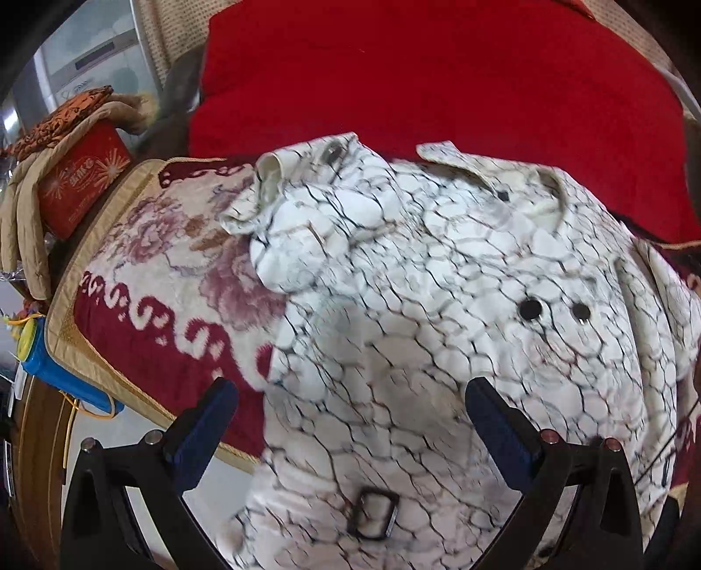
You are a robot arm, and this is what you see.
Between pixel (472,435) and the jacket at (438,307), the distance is 4.4 inches.
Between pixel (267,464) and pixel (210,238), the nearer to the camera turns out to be pixel (267,464).
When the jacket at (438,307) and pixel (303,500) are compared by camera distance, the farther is the jacket at (438,307).
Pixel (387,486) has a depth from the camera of 5.8 inches.
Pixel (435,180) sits 11.2 inches from the camera.
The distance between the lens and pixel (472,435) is 6.2 inches.
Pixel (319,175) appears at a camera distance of 10.2 inches.
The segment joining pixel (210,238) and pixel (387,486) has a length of 13.5 inches.
